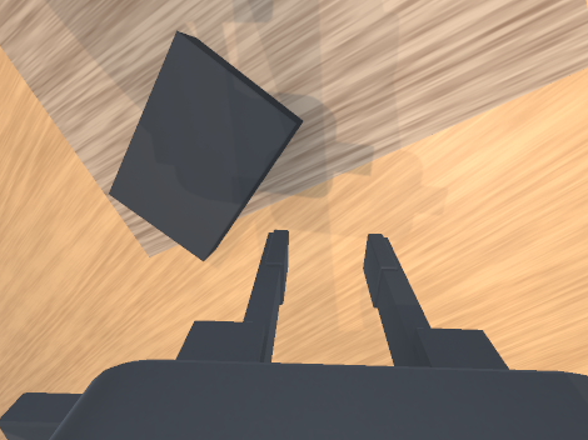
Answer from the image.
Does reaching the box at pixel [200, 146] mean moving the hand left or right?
left

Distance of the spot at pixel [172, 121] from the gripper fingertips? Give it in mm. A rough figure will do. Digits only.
144

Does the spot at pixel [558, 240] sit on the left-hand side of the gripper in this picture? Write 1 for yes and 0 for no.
0

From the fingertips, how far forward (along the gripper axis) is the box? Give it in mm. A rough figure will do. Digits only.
87

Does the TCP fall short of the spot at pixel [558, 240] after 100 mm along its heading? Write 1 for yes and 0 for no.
0

